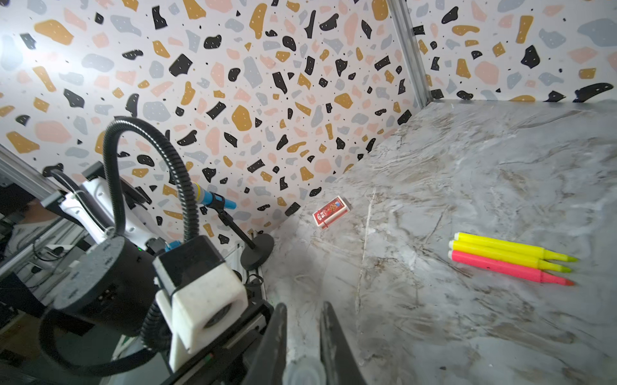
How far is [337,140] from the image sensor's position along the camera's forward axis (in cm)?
72.9

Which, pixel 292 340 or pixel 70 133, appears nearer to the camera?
pixel 292 340

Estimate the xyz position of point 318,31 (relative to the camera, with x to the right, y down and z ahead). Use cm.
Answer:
(4.1, -42.0, 61.0)

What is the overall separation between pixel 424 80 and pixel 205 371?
86.0cm

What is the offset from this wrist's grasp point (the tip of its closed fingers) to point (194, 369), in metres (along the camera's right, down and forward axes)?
(-0.072, 0.062, 0.050)

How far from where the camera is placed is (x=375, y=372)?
293mm

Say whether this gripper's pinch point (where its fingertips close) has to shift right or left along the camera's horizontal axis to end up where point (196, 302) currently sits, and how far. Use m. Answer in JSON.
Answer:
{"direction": "left", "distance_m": 0.051}

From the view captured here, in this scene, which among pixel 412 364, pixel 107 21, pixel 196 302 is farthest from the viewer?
pixel 107 21

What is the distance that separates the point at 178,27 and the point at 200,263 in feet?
2.072

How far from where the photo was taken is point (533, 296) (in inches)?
10.27

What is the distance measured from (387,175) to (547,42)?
0.373 meters

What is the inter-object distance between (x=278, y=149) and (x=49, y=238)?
2.387ft

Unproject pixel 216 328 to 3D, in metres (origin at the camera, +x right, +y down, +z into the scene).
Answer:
(-0.048, 0.072, 0.120)

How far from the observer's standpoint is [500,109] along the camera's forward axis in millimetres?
508

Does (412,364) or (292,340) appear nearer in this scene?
(292,340)

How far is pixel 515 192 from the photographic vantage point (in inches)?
14.02

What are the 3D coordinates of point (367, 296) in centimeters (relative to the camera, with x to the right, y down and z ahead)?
(11.0, 17.1, 37.3)

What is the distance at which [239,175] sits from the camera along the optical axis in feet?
2.227

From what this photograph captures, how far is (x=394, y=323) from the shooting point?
32.1cm

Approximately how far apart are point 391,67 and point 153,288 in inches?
31.31

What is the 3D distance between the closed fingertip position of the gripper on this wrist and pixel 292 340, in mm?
23

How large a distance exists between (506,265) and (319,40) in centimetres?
63.6

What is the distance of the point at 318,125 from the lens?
69.6 cm

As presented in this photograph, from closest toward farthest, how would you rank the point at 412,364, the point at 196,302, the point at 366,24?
the point at 196,302 → the point at 412,364 → the point at 366,24

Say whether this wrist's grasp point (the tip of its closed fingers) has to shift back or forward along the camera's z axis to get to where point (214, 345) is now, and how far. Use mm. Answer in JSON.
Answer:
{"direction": "forward", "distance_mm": 62}

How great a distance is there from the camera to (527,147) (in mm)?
402

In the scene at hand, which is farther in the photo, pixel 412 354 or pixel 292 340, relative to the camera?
pixel 412 354
